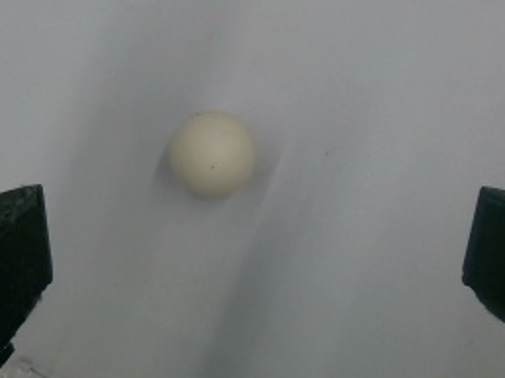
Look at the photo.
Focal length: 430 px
The estimated width of the ball near (212, 153) is 40 millimeters.
The distance between the lens and the ball near (212, 153) is 186 millimeters.
